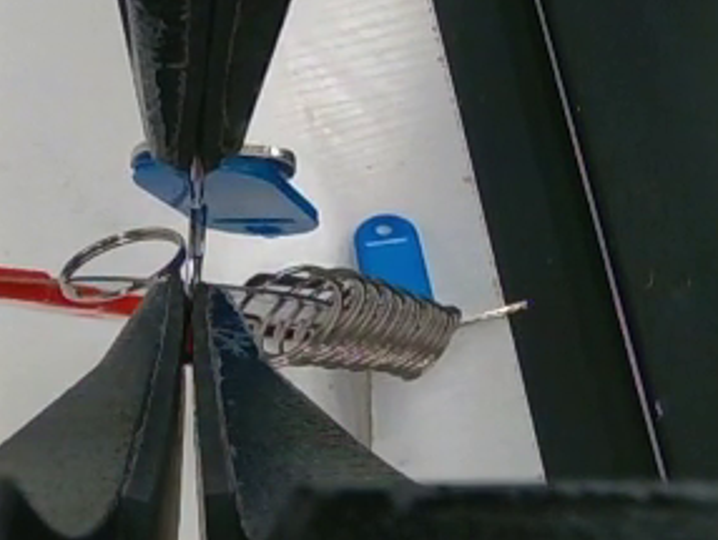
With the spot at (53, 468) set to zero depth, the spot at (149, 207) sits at 28 centimetres.
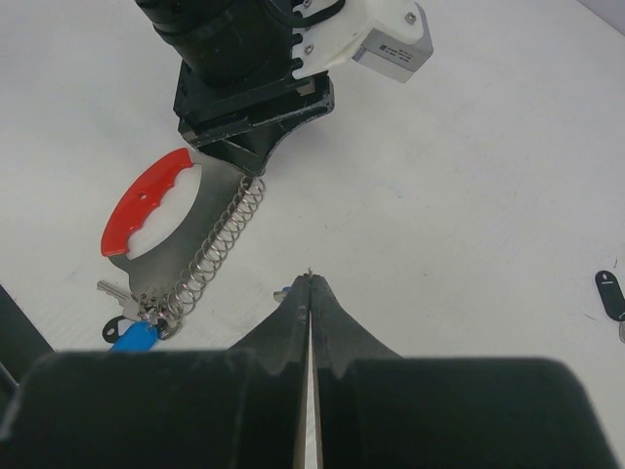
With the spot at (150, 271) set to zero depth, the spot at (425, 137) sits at 8 centimetres.
